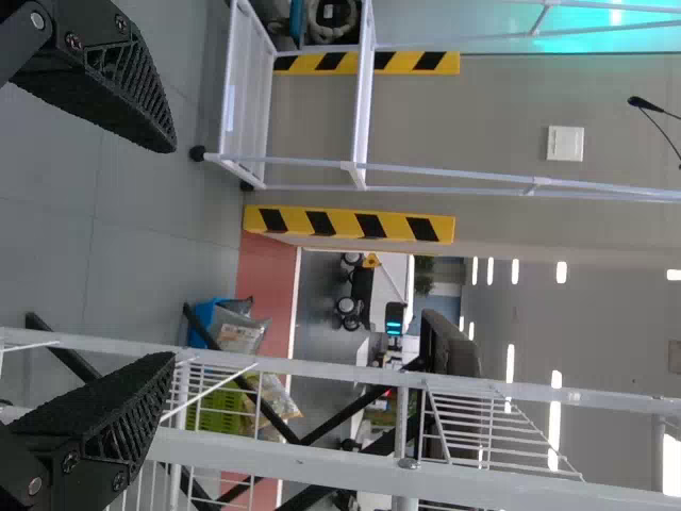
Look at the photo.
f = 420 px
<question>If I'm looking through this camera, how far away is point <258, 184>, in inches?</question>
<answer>59.8 in</answer>
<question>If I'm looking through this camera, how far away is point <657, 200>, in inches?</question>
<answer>53.6 in</answer>
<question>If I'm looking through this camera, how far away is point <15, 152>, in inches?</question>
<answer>29.3 in</answer>
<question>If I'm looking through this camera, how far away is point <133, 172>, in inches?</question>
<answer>40.7 in</answer>
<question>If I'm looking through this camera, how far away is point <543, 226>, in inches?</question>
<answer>56.0 in</answer>
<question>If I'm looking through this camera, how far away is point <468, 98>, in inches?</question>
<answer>59.2 in</answer>
